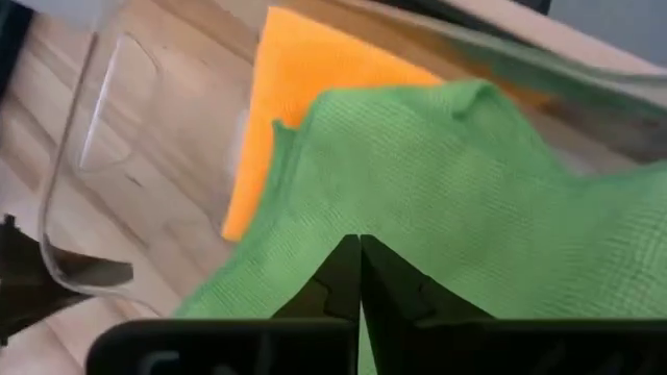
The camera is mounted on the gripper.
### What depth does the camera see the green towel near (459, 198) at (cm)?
Roughly 14.4 cm.

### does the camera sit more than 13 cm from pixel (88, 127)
Yes.

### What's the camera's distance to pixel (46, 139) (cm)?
Maybe 35.0 cm.

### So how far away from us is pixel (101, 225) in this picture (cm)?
Approximately 31.9 cm.

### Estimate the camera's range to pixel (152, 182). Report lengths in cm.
29.7 cm.

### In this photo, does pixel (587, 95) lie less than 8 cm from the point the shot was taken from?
No.

